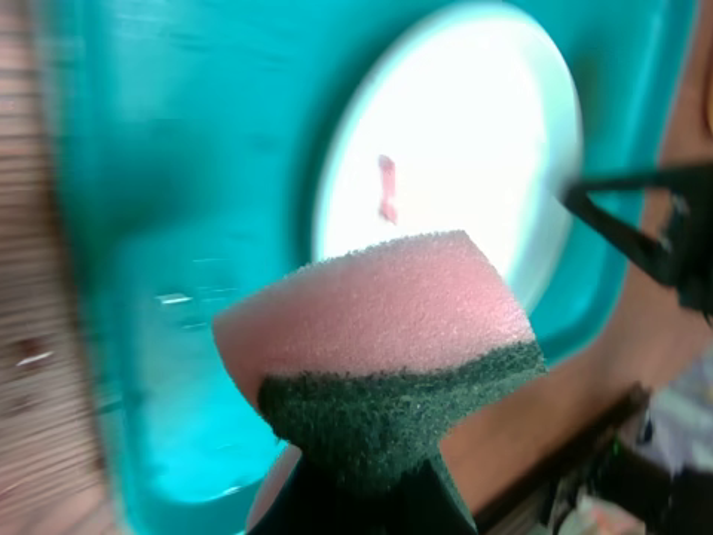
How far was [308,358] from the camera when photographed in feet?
0.229

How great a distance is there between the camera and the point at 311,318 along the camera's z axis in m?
0.074

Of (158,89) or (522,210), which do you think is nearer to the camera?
(158,89)

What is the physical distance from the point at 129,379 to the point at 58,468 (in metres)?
0.040

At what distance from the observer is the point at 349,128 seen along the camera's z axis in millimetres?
200

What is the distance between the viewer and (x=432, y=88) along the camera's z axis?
222mm

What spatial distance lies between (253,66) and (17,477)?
16.4 cm

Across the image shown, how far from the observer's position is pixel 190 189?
0.169 m

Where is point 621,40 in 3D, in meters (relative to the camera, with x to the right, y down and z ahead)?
(0.176, -0.150, 0.315)

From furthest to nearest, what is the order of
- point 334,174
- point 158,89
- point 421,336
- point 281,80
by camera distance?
point 334,174, point 281,80, point 158,89, point 421,336

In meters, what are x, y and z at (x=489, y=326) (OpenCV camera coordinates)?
(0.021, 0.009, 0.076)

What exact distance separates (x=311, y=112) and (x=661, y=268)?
0.673 ft

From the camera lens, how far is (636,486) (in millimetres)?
467

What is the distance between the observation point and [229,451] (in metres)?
0.218

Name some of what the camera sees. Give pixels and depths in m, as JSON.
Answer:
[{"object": "plate", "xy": [480, 149], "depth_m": 0.258}]

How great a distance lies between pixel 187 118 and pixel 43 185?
1.88 inches

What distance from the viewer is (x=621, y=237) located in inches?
10.81

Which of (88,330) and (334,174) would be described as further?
(334,174)
